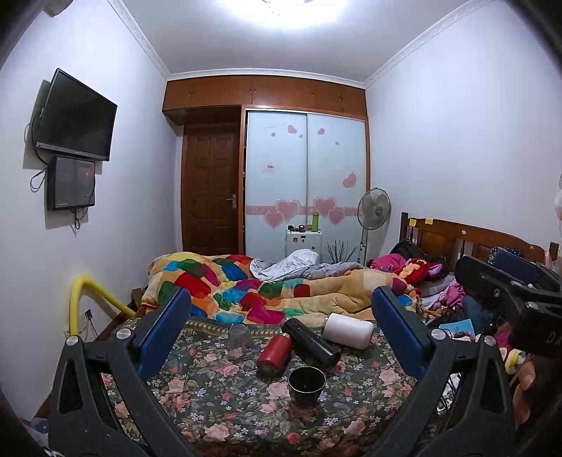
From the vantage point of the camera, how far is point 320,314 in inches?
33.86

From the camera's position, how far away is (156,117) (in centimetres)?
190.9

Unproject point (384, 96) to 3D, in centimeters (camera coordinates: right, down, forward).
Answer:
(114.9, -146.4, 190.3)

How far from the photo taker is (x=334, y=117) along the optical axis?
2322 millimetres

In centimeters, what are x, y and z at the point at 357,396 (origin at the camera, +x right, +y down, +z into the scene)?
(16.8, 37.3, 34.5)

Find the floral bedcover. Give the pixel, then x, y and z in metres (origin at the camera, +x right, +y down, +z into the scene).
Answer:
(224,404), at (-0.120, 0.376, 0.331)

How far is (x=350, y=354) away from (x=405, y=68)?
2331mm

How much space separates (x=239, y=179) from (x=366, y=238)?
59.39 inches

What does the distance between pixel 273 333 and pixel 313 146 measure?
7.092ft

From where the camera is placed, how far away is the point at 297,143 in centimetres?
233.0

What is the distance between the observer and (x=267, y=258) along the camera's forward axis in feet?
8.06

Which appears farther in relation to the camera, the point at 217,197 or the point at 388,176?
the point at 217,197

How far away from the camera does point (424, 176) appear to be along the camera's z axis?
4.874 ft

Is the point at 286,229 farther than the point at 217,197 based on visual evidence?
No

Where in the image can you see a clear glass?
(240, 337)

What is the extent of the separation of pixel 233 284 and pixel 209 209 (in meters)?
1.99

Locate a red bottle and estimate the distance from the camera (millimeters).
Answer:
(273,352), 447 millimeters

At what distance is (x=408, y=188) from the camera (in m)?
1.73

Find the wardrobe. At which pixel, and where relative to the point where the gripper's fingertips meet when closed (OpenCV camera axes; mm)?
(305, 168), offset (272, -688, 2249)

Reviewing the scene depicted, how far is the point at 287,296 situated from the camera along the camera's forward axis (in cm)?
101.1

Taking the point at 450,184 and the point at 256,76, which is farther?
the point at 256,76

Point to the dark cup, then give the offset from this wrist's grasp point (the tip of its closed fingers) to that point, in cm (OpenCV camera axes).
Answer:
(306, 386), offset (5.2, 29.5, 22.5)
